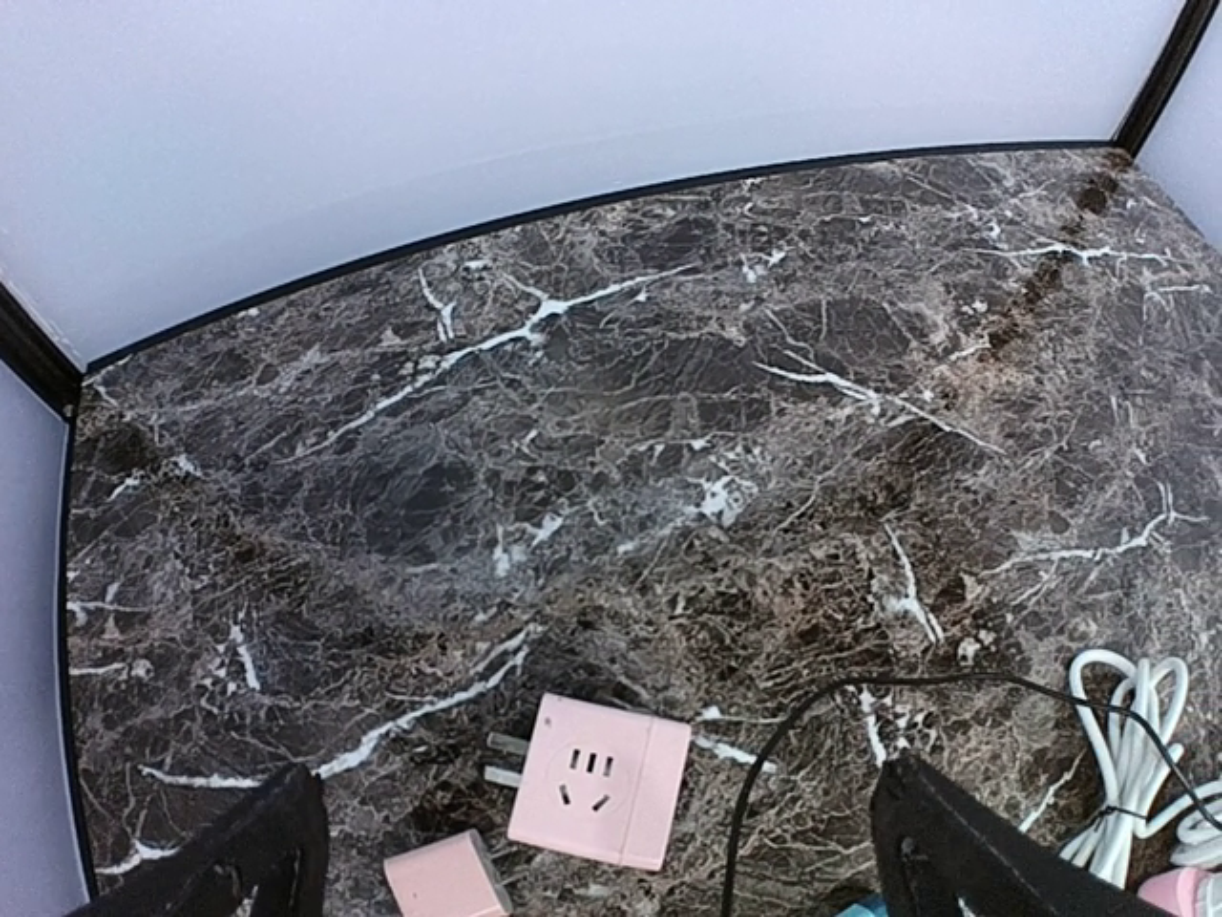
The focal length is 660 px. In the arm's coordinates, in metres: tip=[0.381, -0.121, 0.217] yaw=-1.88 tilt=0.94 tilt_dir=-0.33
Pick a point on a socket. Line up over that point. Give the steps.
Socket: pixel (604, 768)
Where the gripper would land: (598, 808)
Offset right in the image ≈ 0.003 m
Offset up in the image ≈ 0.015 m
Image right, in the arm's axes = (cos(yaw), sin(yaw)) = (cos(-1.88), sin(-1.88)) = (-0.304, -0.953)
Image up, in the arm's axes = (-sin(yaw), cos(yaw)) = (0.953, -0.304)
Move = offset right × image right + offset up × image up = 0.003 × (-0.304, -0.953) + 0.015 × (0.953, -0.304) = (0.013, -0.007) m
New position = tip + move = (0.381, -0.121) + (0.013, -0.007) = (0.394, -0.128) m
Distance to move = √(0.013² + (-0.007)²) = 0.015 m
Already lined up (within 0.02 m)? 0.015 < 0.02, so yes
